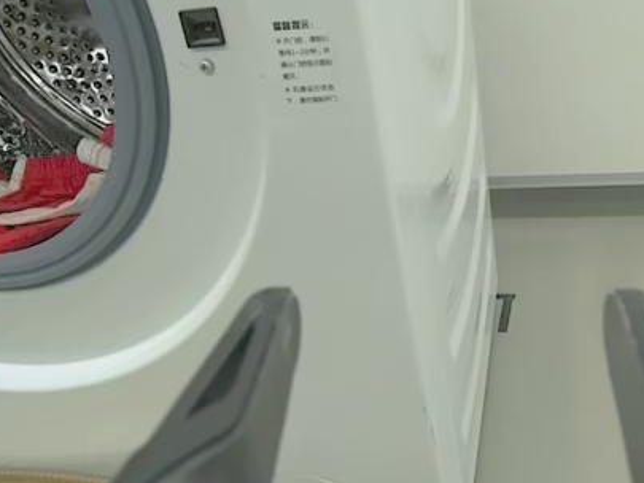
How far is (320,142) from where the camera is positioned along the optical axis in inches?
16.77

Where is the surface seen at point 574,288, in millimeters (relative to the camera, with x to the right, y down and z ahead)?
(294, 53, 884)

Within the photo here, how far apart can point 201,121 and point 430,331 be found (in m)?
0.188

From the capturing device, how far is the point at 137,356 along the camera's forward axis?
533 mm

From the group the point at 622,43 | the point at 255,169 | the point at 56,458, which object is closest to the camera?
the point at 255,169

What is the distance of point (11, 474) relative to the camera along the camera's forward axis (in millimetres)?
597

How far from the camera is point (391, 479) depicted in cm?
52.9

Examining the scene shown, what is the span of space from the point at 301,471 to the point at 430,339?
13.8 centimetres

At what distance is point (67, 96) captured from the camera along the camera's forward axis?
2.422 feet

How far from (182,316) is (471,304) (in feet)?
0.897

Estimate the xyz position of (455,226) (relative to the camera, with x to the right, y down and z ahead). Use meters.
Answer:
(0.102, -0.013, 0.599)

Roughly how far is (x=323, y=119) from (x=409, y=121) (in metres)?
0.067

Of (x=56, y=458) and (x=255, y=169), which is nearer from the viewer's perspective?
(x=255, y=169)

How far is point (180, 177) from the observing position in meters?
0.475

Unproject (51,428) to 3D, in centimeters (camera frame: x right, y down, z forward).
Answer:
(-19.3, 13.4, 57.4)

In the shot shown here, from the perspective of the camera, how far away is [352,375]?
0.494 meters

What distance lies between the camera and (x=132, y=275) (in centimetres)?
51.6

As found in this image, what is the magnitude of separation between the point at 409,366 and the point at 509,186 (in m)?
0.571

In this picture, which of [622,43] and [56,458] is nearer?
[56,458]

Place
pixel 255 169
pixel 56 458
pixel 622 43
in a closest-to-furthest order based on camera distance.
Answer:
pixel 255 169, pixel 56 458, pixel 622 43

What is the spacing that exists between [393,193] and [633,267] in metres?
0.566

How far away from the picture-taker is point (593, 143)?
936mm
